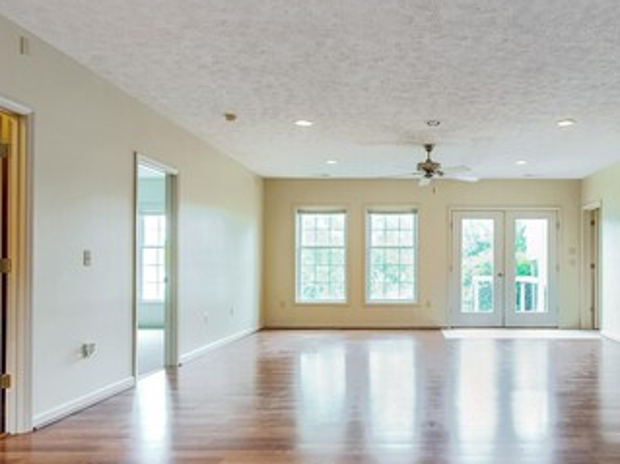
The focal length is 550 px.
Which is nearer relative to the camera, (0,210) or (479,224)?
(0,210)

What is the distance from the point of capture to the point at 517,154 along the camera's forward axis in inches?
269

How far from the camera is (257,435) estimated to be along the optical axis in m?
3.36

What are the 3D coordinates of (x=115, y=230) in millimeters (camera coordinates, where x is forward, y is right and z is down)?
(4774, -1484, 3)

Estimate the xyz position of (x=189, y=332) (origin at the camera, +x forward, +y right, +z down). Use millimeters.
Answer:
(6433, -1272, 1141)

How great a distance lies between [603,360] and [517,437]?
3.21 metres

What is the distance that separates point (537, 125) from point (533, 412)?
3.11m

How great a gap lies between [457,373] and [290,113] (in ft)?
9.63

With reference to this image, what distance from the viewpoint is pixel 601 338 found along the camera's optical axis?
7.28m

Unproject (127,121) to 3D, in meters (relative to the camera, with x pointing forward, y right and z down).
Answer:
(5.03, -1.45, -0.90)

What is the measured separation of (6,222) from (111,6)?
1.47 m

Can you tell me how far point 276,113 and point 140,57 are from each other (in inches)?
60.4

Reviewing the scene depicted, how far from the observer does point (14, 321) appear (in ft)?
12.3

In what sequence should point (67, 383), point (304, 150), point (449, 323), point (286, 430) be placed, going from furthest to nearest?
1. point (449, 323)
2. point (304, 150)
3. point (67, 383)
4. point (286, 430)

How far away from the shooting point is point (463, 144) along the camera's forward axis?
251 inches

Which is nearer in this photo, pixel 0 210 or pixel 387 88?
pixel 0 210

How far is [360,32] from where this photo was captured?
351 cm

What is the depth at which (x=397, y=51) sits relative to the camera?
148 inches

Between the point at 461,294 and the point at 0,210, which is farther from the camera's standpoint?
the point at 461,294

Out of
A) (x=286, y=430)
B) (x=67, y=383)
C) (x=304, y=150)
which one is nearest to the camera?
(x=286, y=430)

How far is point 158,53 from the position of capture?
13.4ft

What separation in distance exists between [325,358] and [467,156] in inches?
125

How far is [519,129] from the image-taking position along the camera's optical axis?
560cm
